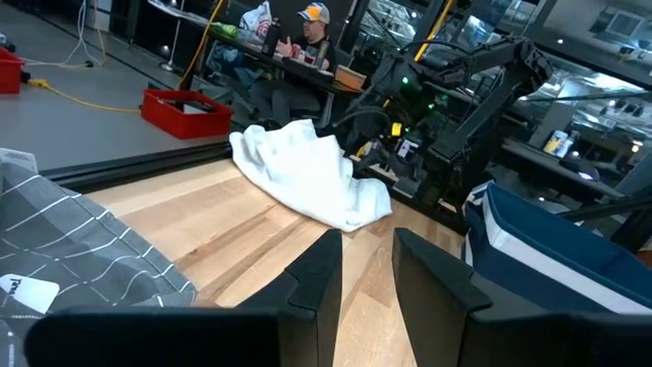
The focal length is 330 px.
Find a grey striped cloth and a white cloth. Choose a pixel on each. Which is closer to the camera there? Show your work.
Grey striped cloth: pixel (68, 246), depth ≈ 30.0 cm
White cloth: pixel (292, 163), depth ≈ 58.0 cm
Compare the depths: 30.0 < 58.0
Closer to the camera: grey striped cloth
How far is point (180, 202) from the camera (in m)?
0.438
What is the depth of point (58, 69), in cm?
281.3
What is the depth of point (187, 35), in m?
3.988
